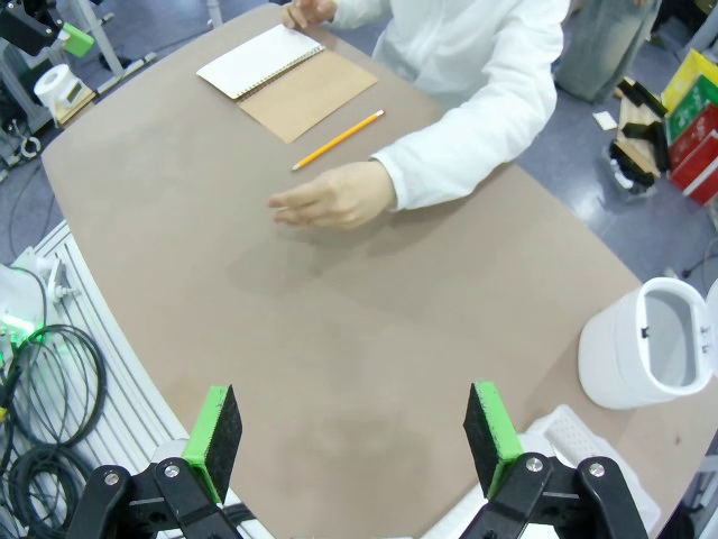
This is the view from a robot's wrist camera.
Input: between the spot at (x=467, y=258) and the spot at (x=431, y=76) which is further from camera
Output: the spot at (x=431, y=76)
Input: between the spot at (x=634, y=52) and the spot at (x=51, y=303) which is further from camera
Output: the spot at (x=634, y=52)
Input: Estimate depth: the spot at (x=238, y=386). Roughly is fine. Spell it out.
Output: forty-six centimetres
Input: depth of the spot at (x=466, y=350)
Roughly is fine. Spell it out.
Output: forty-eight centimetres
Input: Guess how far the spot at (x=573, y=281) is from the lens. Roughly is fine. Spell it out.
Output: fifty-two centimetres
Input: Based on this photo, what's the distance between the spot at (x=466, y=350) and the spot at (x=634, y=52)? Roughly is fine. Spell it out.
Output: one hundred ninety-five centimetres
Input: Please estimate how far the spot at (x=238, y=386) lies from the spot at (x=431, y=76). Roughly is fine. Spell it out.
Output: sixty centimetres
